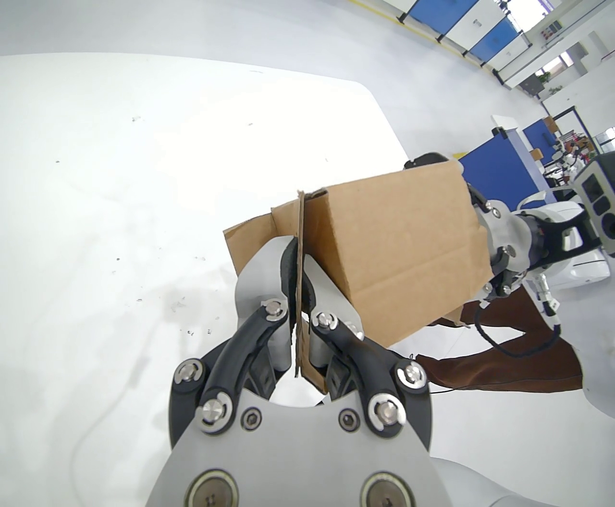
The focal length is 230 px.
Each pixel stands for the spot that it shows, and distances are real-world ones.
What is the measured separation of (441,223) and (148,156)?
1.154ft

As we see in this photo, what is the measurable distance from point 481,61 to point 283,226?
688.0 cm

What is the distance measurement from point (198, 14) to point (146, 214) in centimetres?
187.1

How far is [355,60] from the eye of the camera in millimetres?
2092

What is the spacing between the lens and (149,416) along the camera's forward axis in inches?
8.79

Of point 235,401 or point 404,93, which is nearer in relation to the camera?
point 235,401

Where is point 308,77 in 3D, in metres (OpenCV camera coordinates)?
(0.023, -0.421, 0.519)

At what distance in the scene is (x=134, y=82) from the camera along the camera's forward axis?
318mm

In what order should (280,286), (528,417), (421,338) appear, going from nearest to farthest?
(280,286), (421,338), (528,417)

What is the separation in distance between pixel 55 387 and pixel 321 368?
0.892 feet

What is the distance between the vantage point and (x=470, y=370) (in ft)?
2.85

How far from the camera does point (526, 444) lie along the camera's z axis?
1.69 m

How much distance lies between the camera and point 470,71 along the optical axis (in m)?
4.05

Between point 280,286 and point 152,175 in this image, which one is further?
point 152,175

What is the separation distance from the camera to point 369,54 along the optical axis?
228.5cm

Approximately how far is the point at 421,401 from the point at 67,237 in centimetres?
33.7

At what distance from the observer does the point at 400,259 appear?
104mm

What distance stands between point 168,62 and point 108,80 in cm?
10.5

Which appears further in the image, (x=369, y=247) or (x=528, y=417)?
(x=528, y=417)

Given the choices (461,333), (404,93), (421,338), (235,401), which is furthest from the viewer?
(404,93)

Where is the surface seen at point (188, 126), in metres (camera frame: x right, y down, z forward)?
(-0.167, -0.200, 0.340)

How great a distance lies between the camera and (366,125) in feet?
1.88

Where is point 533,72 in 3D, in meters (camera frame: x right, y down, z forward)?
(4.871, -3.871, 4.150)
